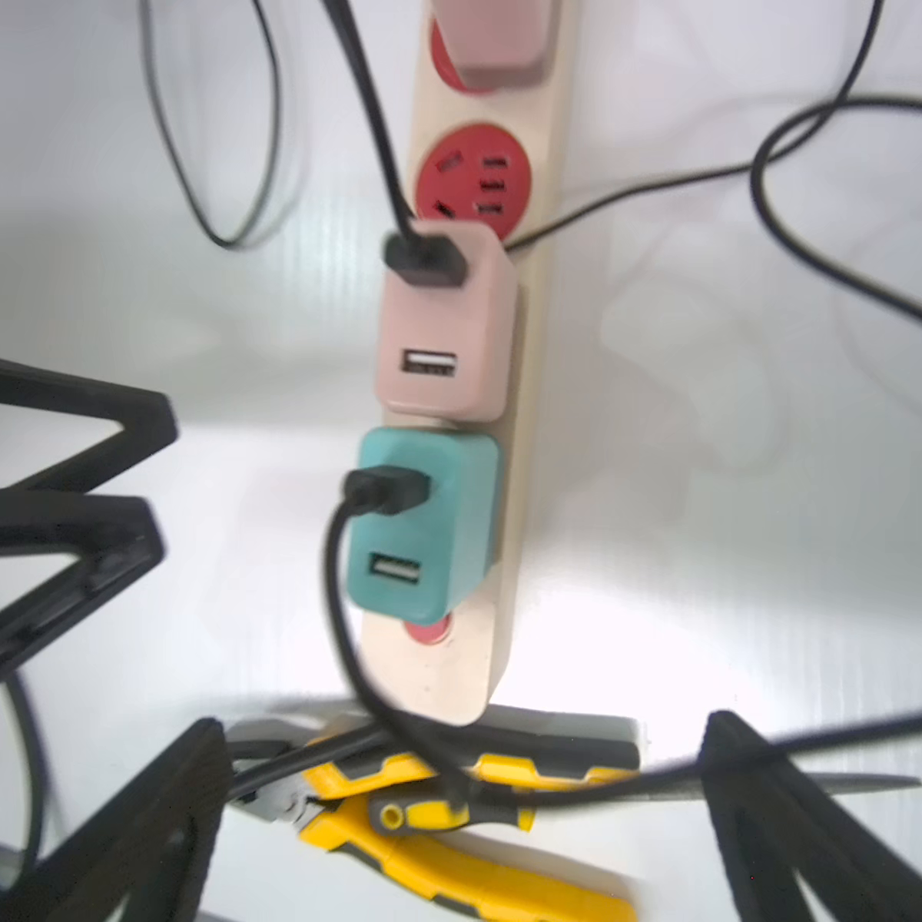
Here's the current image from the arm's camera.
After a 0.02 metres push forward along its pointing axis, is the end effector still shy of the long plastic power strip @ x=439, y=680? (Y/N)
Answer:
Y.
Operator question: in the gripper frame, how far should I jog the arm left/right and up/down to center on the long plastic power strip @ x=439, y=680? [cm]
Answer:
0.8 to the left, 4.6 down
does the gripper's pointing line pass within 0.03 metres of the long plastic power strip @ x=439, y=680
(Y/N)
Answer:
N.
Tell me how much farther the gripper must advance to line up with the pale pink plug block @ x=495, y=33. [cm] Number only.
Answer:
10.8
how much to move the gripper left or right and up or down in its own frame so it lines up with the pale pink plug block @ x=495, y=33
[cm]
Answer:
0.8 to the right, 12.0 up
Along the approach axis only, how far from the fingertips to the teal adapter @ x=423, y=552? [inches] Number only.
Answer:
1.3
